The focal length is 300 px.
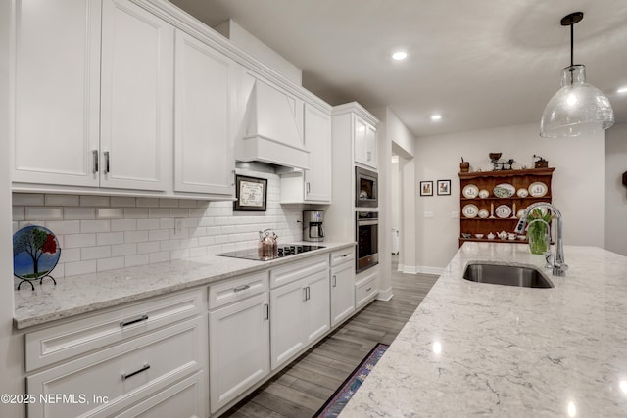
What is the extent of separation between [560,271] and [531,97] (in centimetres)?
322

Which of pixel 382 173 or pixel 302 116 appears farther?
pixel 382 173

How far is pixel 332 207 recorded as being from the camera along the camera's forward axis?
11.8 ft

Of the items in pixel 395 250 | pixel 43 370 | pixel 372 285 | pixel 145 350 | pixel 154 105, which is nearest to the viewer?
pixel 43 370

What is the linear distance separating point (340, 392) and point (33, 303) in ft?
5.99

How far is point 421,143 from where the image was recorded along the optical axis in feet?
19.5

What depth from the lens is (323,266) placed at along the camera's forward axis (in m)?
2.83

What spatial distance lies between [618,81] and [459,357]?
14.5 feet

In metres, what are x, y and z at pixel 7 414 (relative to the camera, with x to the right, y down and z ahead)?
(-1.03, 0.69, 1.00)

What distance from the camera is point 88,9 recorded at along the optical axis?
145 cm

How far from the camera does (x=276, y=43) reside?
2.65 meters

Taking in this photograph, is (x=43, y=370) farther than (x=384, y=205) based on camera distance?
No

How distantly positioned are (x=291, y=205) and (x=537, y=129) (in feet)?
14.7

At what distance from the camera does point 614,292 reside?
1.27m

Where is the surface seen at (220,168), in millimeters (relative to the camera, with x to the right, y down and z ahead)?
(-667, -289, 2141)

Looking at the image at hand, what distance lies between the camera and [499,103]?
4.08m

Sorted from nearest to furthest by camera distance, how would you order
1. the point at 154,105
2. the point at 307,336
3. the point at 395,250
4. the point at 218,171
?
the point at 154,105
the point at 218,171
the point at 307,336
the point at 395,250

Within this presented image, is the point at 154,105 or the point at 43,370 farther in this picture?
the point at 154,105

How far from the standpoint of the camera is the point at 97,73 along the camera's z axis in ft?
4.86

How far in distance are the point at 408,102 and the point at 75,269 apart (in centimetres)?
396

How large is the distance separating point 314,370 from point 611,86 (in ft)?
14.8

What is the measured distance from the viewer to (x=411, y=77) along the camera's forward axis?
3.29m

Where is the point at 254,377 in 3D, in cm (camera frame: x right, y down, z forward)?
(-40, 113, 199)
